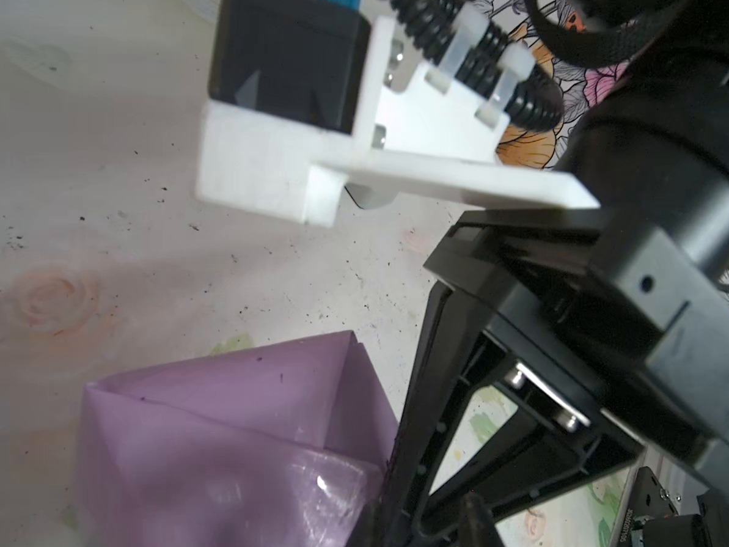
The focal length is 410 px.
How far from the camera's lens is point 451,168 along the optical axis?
9.0cm

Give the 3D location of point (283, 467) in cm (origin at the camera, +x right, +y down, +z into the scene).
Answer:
(-2.2, 5.2, 12.1)

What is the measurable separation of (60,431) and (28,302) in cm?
6.4

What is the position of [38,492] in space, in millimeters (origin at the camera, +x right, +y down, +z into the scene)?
(-140, 91, 202)

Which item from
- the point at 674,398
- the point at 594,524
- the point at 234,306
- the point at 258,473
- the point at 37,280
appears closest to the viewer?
the point at 674,398

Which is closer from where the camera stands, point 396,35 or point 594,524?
point 396,35

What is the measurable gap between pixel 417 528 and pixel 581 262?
0.088m

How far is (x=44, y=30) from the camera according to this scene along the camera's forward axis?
31.7cm

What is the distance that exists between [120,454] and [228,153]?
78 mm

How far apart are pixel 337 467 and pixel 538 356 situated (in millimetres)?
68

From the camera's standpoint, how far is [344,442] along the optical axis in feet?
0.441

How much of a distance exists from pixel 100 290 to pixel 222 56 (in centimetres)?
20.7

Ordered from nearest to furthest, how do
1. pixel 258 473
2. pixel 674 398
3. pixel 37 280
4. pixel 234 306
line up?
pixel 674 398, pixel 258 473, pixel 37 280, pixel 234 306

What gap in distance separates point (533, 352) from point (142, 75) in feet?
1.162

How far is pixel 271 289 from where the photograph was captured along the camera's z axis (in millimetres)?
310

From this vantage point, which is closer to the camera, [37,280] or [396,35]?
[396,35]

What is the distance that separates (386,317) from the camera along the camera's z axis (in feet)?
1.160

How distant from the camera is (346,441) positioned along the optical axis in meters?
0.135

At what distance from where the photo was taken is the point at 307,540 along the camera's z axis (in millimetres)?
117

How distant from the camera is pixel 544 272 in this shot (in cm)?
9.7

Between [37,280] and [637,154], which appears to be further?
[37,280]

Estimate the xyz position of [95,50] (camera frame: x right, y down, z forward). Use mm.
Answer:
(-185, -147, 330)

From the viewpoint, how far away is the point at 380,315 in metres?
0.352
